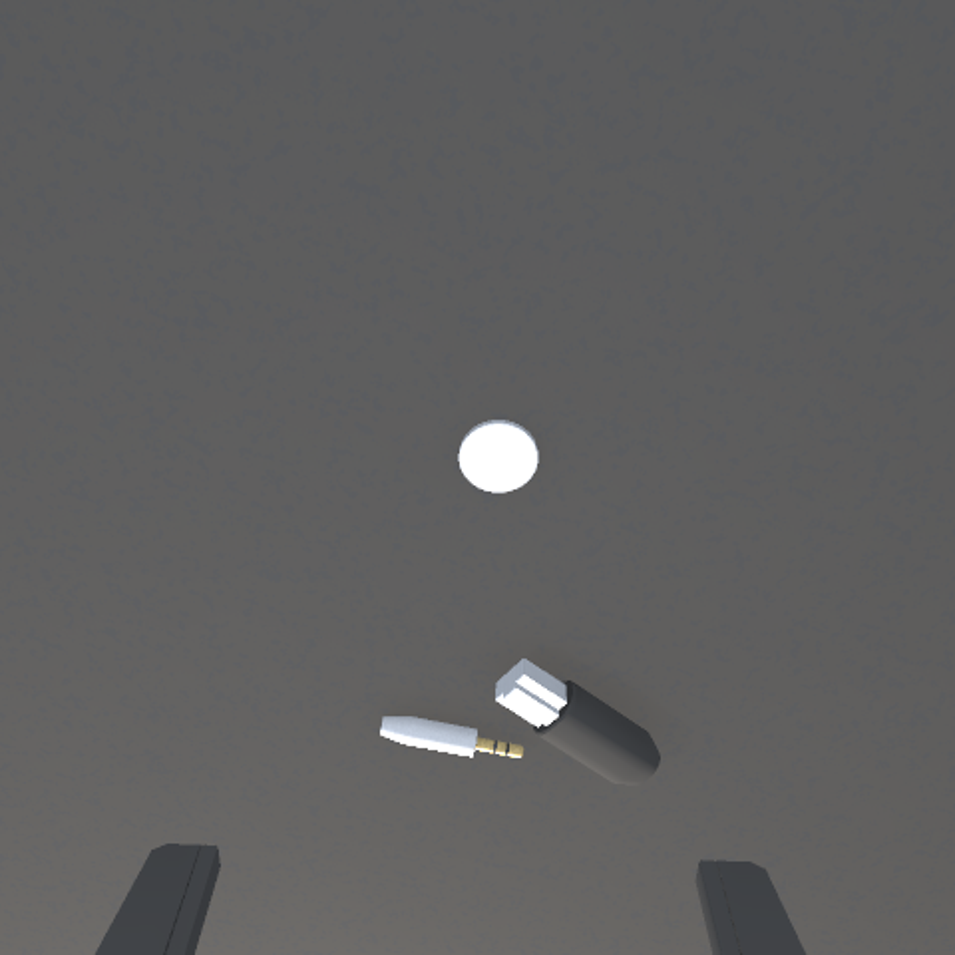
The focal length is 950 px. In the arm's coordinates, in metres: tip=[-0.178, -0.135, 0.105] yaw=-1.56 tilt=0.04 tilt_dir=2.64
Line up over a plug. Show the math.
Plug: pixel (579, 725)
Going straight down, the gripper lands at: (479, 455)
Gap right in the picture ~ 0.028 m
Gap up in the picture ~ -0.072 m
Picture right, in the arm's axes = (cos(yaw), sin(yaw)) = (cos(-1.56), sin(-1.56)) = (0.011, -1.000)
Picture up, in the arm's axes = (-sin(yaw), cos(yaw)) = (1.000, 0.011)
Move = gap right * picture right + gap up * picture up = 0.028 * (0.011, -1.000) + (-0.072) * (1.000, 0.011) = (-0.072, -0.029) m
Target = tip + move = (-0.178, -0.135) + (-0.072, -0.029) = (-0.250, -0.164) m
Length of the move = sqrt((-0.072)**2 + (-0.029)**2) = 0.078 m
Lined up before the move (within 0.02 m)? 0.078 >= 0.02, so no
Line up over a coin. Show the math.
Coin: pixel (498, 456)
Going straight down, the gripper lands at: (479, 455)
Gap right in the picture ~ 0.004 m
Gap up in the picture ~ 0.000 m
Picture right, in the arm's axes = (cos(yaw), sin(yaw)) = (cos(-1.56), sin(-1.56)) = (0.011, -1.000)
Picture up, in the arm's axes = (-sin(yaw), cos(yaw)) = (1.000, 0.011)
Move = gap right * picture right + gap up * picture up = 0.004 * (0.011, -1.000) + 0.000 * (1.000, 0.011) = (0.000, -0.004) m
Target = tip + move = (-0.178, -0.135) + (0.000, -0.004) = (-0.178, -0.139) m
Length of the move = sqrt(0.000**2 + (-0.004)**2) = 0.004 m
Lined up before the move (within 0.02 m)? 0.004 < 0.02, so yes
